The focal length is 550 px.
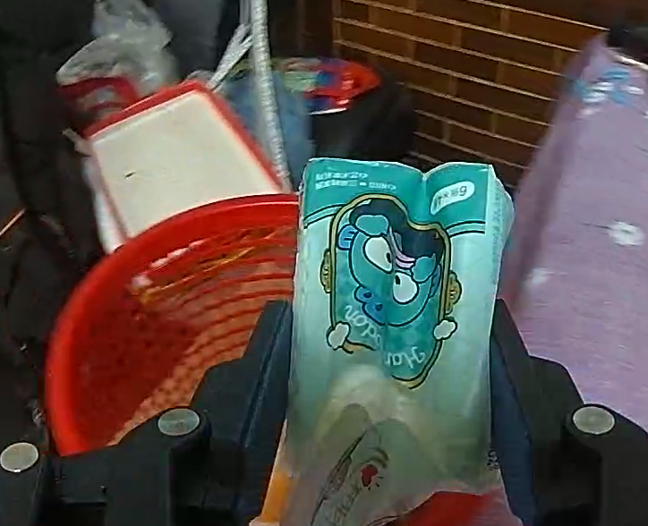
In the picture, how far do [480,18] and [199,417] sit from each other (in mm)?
996

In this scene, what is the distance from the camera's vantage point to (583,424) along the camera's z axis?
0.076 metres

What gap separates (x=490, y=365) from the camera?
0.103 metres

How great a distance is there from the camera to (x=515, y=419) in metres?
0.085

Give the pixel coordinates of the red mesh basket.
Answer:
(140, 339)

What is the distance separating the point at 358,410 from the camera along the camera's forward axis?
0.105 meters

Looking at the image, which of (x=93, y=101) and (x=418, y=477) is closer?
(x=418, y=477)

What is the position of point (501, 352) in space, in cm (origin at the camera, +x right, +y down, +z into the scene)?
(3.3, 1.8, 9.9)

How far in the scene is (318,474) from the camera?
0.104 metres

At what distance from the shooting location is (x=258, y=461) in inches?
3.35

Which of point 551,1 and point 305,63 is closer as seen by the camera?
point 551,1

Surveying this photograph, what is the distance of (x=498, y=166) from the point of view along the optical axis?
3.502ft

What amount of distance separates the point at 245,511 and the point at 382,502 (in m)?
0.044

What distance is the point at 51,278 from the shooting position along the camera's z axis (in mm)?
654

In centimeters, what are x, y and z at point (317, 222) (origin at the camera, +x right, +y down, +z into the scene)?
(-0.2, -0.9, 12.4)

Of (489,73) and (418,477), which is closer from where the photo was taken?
(418,477)

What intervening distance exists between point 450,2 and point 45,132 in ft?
2.443

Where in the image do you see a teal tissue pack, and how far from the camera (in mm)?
(401,284), 112 mm

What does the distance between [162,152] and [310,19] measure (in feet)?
1.955
